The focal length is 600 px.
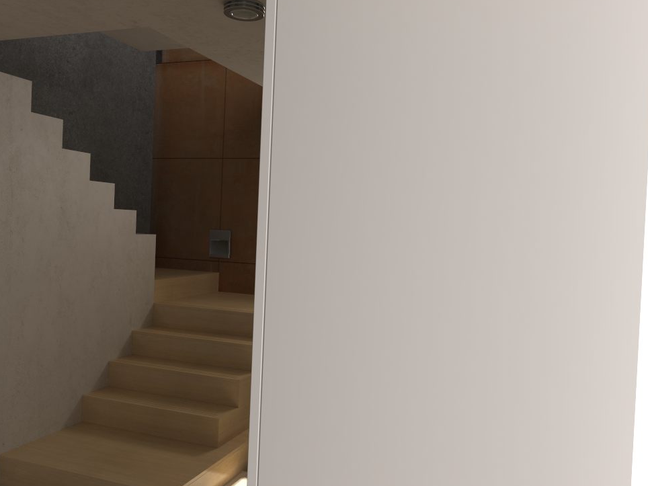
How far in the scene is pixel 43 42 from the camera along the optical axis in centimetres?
453

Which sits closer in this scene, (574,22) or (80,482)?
(574,22)

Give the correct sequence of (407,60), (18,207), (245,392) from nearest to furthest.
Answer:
(407,60) < (18,207) < (245,392)

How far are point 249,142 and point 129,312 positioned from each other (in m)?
1.96

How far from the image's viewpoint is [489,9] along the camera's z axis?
900 mm

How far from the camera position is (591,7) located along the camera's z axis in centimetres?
85

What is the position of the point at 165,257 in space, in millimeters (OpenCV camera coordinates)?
(-1558, 138, 5833)

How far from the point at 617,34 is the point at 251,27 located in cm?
226

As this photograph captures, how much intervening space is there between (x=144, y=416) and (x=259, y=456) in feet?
10.1

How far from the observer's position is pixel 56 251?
3721mm

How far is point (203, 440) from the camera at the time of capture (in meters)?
3.69

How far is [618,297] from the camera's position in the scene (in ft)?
2.77

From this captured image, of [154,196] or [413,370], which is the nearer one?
[413,370]

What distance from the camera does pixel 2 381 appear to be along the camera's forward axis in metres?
3.40

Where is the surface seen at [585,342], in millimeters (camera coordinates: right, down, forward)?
(376, 143, 861)

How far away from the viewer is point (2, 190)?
3.33 meters

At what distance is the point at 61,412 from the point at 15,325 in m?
0.72

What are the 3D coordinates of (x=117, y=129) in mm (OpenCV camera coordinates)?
(-1869, -1028, 5369)

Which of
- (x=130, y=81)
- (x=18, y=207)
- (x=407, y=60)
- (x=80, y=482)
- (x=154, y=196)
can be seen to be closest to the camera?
(x=407, y=60)

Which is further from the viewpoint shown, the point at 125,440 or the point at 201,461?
the point at 125,440

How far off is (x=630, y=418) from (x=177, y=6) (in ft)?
7.96

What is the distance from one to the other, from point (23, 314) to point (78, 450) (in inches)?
34.0

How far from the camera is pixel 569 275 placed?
87cm
